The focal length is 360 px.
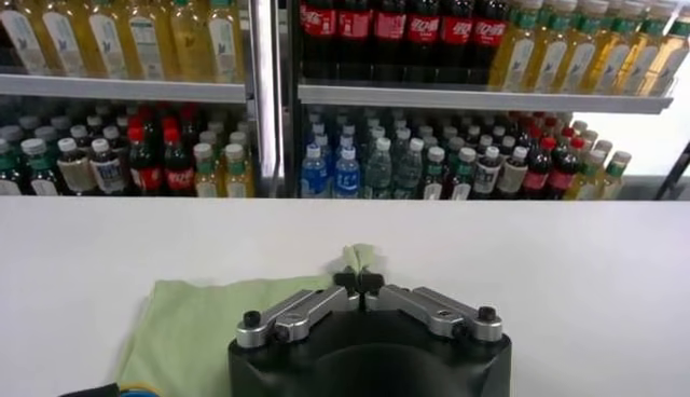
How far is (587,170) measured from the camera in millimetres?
750

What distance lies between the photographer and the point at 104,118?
78.8cm

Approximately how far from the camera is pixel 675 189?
816 millimetres

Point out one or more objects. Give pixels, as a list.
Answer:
- green cloth (193, 323)

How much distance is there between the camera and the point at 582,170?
752 millimetres
